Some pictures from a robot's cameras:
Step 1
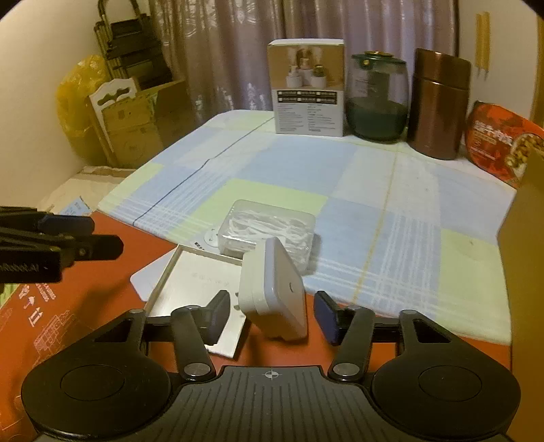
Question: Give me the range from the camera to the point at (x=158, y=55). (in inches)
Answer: 54.0 in

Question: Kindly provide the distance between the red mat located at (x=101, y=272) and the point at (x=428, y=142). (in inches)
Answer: 21.2 in

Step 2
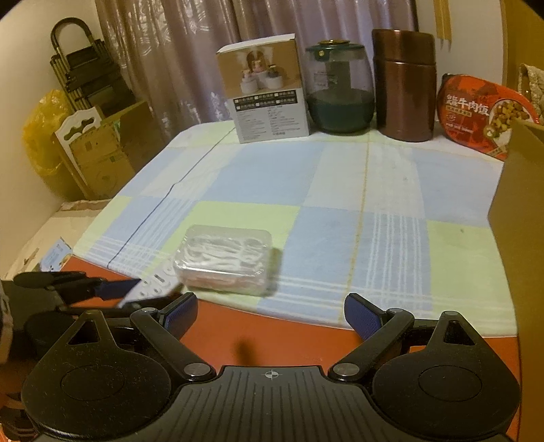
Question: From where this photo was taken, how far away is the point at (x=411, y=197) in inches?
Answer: 10.6 in

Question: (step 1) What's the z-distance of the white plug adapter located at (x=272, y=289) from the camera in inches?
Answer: 6.0 in

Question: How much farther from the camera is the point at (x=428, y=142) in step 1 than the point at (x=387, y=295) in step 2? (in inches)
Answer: 6.9 in

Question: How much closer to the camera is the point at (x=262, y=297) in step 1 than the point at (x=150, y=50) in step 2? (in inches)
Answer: 39.0 in

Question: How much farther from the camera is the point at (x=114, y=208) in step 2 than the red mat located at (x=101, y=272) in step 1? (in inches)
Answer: 5.2 in

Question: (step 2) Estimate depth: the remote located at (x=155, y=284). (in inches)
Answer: 9.4 in

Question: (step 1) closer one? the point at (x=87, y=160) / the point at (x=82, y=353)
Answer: the point at (x=82, y=353)

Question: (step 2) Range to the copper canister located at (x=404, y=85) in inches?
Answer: 12.1 in

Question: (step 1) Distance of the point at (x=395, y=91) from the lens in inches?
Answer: 13.9 in

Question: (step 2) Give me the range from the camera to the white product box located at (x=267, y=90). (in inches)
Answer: 14.6 in

